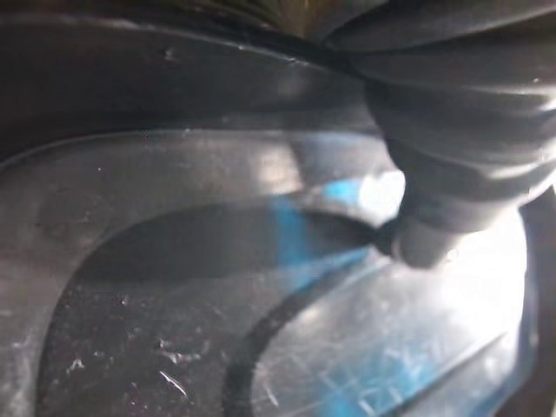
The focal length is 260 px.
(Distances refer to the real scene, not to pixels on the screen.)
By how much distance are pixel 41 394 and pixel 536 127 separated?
150mm

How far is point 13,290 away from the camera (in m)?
0.07

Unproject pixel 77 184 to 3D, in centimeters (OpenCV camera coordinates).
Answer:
(-6.3, -1.0, 8.1)

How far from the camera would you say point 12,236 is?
0.08 m

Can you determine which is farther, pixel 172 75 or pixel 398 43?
pixel 172 75

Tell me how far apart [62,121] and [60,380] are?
0.245ft

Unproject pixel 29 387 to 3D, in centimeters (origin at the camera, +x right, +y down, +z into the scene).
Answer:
(-6.4, 4.3, 6.5)

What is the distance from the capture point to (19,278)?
0.238 feet

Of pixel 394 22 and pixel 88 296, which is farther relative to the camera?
pixel 88 296

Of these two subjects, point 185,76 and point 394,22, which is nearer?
point 394,22

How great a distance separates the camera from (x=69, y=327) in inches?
3.18

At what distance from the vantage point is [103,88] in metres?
0.07

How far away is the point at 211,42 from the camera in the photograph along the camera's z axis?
2.42 inches

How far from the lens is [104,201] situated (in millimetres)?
84

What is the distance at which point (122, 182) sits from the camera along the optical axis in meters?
0.09

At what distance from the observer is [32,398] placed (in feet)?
0.22

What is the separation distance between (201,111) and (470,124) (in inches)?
3.28

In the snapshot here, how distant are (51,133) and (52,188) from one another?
17mm

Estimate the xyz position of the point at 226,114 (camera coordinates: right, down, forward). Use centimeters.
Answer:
(-2.1, -3.6, 9.3)

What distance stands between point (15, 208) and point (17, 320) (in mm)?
33

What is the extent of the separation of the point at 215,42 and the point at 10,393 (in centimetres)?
9.0
